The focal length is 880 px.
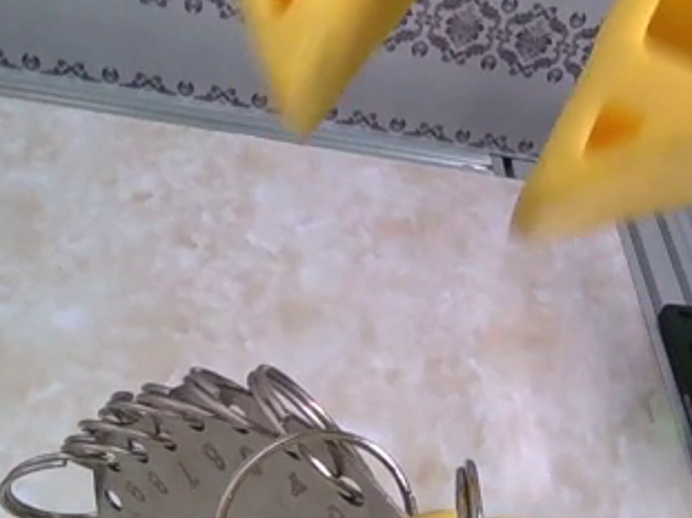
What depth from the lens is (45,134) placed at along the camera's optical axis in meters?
0.626

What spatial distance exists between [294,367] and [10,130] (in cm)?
26.3

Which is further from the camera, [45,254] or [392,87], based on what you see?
[392,87]

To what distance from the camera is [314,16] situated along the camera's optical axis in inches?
4.04

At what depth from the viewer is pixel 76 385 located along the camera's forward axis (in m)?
0.497

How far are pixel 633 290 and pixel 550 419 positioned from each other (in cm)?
14.5

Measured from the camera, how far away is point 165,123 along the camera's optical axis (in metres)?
0.657

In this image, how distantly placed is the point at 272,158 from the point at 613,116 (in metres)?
0.567

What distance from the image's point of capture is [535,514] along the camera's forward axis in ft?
1.601

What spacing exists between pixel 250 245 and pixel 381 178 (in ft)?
0.413

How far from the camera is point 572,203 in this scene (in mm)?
97

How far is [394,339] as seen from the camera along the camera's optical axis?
1.834ft

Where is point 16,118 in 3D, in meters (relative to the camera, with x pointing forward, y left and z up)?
(0.630, 0.222, 0.096)

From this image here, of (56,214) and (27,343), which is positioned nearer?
(27,343)

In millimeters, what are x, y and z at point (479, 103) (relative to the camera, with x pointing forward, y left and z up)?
(751, -117, 135)

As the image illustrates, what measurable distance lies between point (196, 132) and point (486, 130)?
259 mm

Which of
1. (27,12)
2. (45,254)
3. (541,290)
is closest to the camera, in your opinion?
(45,254)

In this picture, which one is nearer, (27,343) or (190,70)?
(27,343)

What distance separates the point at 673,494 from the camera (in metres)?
0.511

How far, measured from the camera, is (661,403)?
56.1cm

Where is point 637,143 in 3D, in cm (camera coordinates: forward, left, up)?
(9.3, -3.2, 1.3)

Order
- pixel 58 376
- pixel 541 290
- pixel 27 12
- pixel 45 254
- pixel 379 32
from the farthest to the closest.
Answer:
pixel 27 12
pixel 541 290
pixel 45 254
pixel 58 376
pixel 379 32

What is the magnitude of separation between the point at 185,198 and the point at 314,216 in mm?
87
